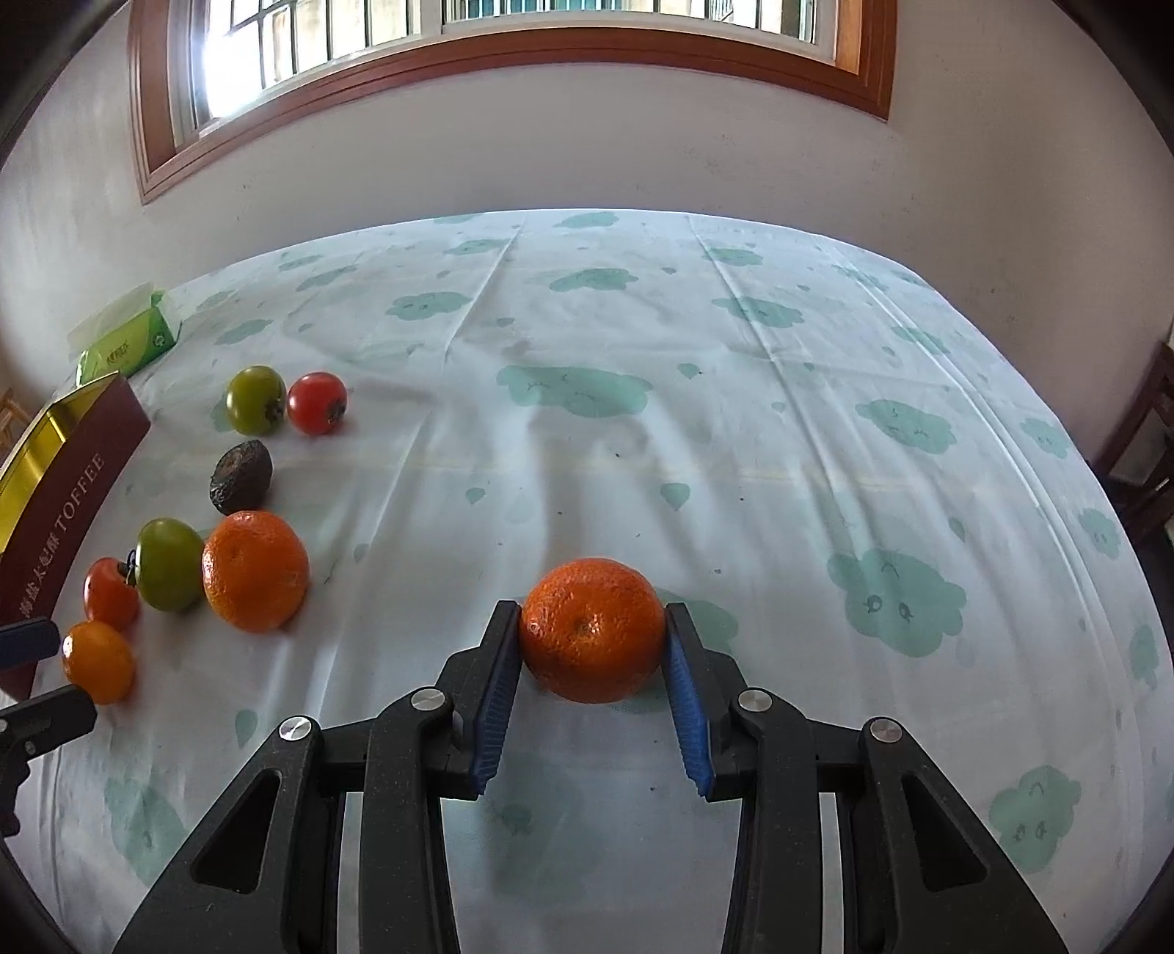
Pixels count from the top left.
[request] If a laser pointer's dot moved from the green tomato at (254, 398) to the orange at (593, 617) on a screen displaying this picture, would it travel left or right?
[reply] right
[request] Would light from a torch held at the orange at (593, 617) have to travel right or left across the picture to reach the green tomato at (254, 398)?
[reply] left
